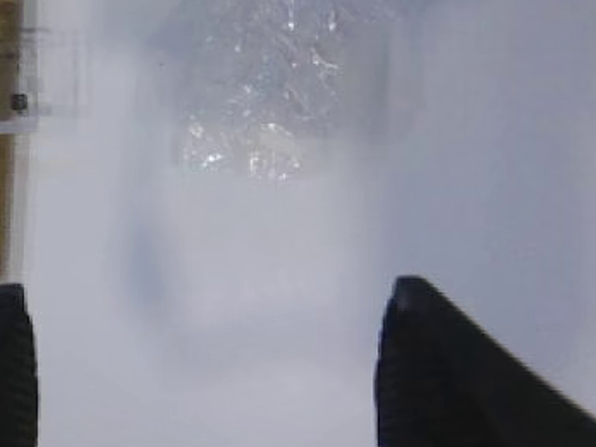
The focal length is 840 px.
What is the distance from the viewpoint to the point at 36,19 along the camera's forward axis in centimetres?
27.4

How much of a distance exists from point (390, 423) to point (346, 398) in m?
0.171

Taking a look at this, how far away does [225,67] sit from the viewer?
0.273 meters

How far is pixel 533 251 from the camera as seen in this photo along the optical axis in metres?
0.277

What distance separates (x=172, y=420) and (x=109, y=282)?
5.1cm

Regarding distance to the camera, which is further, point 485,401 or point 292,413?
point 292,413

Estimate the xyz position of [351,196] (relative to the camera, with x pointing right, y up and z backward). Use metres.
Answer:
(0.017, 0.009, -0.277)

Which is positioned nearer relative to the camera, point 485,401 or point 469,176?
point 485,401

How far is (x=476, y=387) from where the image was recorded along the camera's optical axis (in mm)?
93

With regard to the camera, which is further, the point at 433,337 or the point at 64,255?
the point at 64,255

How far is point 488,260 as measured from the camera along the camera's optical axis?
10.96 inches

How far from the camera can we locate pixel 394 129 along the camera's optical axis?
10.78 inches

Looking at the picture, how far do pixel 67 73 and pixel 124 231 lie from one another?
5.7 centimetres

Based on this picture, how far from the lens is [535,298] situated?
0.279m

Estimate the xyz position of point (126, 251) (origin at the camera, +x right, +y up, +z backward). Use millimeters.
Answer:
(-58, -10, -283)

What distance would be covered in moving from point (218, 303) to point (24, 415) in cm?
17.2

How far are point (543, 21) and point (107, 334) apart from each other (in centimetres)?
17.4

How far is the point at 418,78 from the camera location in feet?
0.890

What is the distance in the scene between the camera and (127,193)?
0.280 m

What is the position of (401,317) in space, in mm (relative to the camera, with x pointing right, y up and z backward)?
(13, -12, -110)

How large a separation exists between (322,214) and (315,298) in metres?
0.028
